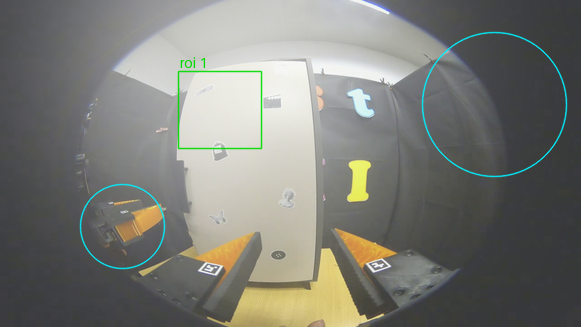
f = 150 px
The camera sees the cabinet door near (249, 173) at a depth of 0.303 metres.
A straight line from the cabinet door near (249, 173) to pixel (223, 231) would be 0.183 metres long.
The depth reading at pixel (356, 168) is 0.798 metres.
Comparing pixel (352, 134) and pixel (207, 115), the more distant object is pixel (352, 134).
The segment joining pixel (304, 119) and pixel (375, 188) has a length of 0.737 metres.
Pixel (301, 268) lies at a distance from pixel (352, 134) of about 0.793 metres.
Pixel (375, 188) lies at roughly 0.789 metres from the camera.
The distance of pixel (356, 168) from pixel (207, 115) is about 0.790 metres.
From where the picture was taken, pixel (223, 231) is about 0.303 metres away.
